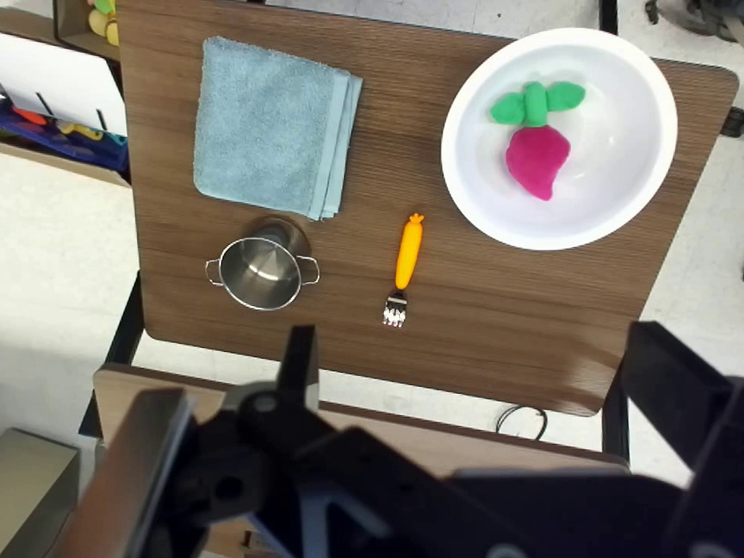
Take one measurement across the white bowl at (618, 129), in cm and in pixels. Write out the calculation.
Physical size ≈ 20.9 cm
Opposite edges: (442, 139), (676, 139)
Apparent size = 676 - 442 = 234 px
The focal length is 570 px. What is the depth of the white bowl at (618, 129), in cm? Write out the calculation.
Depth = focal length * physical size / apparent size = 570 * 20.9 / 234 = 50.9 cm
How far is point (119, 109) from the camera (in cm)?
112.4
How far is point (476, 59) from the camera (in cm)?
56.0
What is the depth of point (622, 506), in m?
0.088
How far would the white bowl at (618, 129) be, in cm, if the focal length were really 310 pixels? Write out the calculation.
Depth = focal length * physical size / apparent size = 310 * 20.9 / 234 = 27.7 cm
